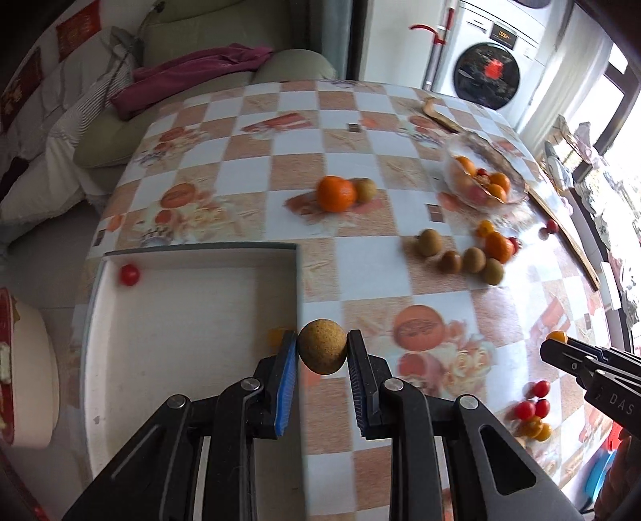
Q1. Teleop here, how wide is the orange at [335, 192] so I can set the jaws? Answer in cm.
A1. About 3.8 cm.

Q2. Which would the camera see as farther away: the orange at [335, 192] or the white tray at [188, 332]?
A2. The orange.

